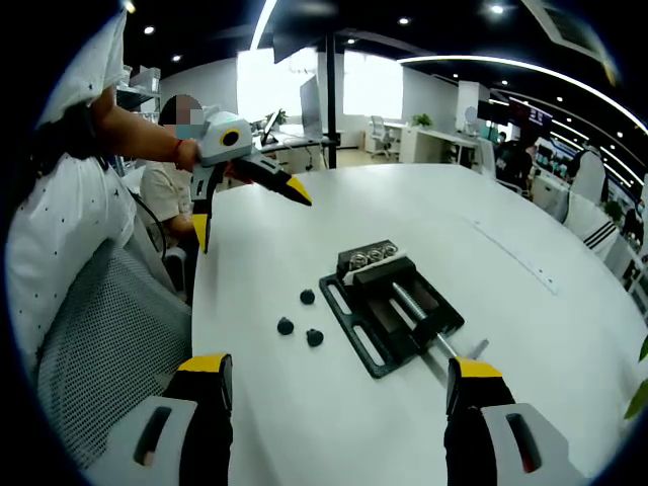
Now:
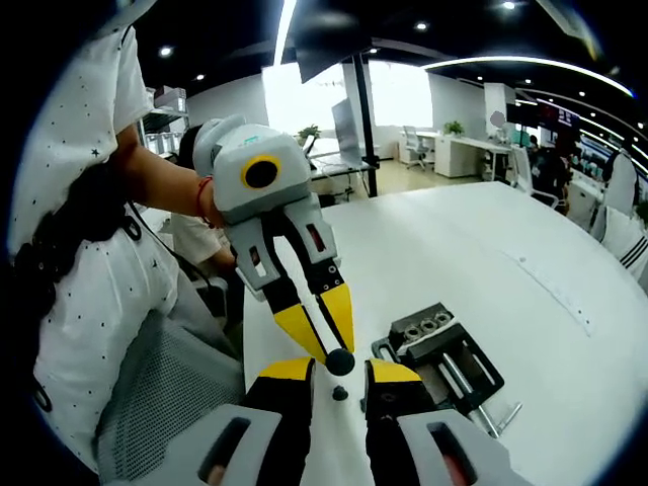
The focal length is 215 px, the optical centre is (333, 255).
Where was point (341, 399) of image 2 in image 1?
[287, 332]
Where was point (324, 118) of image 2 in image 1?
[292, 105]
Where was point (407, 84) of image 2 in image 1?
[381, 76]
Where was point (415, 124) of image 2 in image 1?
[383, 115]
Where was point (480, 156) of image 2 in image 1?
[446, 149]
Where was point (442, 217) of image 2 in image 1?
[398, 185]
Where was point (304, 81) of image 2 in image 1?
[276, 62]
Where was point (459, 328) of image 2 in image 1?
[406, 261]
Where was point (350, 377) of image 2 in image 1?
[295, 308]
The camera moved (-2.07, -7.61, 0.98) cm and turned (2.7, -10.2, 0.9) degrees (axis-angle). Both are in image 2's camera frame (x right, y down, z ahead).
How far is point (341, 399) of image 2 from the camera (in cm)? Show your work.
Same point in image 1: (287, 332)
Lens distortion: too large to triangulate
Depth by eye: about 22.0 cm
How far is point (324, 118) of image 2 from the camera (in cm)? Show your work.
Same point in image 1: (292, 105)
Lens distortion: too large to triangulate
Depth by eye: about 364.4 cm
